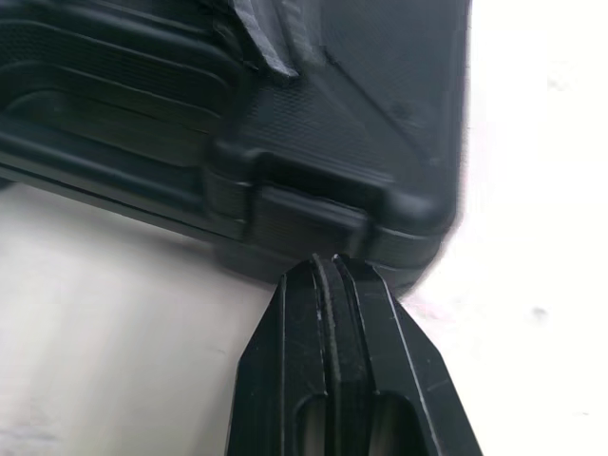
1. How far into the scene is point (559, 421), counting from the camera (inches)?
4.4 in
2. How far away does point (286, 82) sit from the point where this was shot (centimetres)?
9.5 cm
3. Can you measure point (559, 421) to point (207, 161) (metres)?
0.128 m
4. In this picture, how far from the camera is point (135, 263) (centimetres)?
12.9 cm
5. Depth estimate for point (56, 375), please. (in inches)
4.2 in
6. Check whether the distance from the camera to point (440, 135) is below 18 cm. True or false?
true
